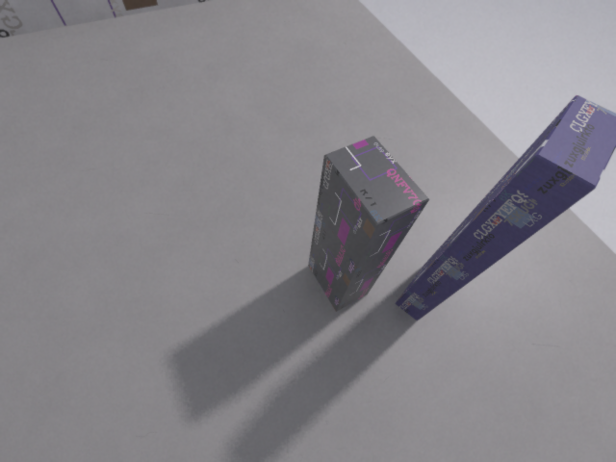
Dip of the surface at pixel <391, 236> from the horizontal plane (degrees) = 90°
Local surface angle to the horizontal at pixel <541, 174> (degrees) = 90°
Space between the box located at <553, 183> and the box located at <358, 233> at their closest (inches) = 1.1 inches
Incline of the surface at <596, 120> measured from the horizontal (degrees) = 0°
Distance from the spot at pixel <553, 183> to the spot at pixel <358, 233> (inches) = 4.0 inches
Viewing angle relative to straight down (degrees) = 30°
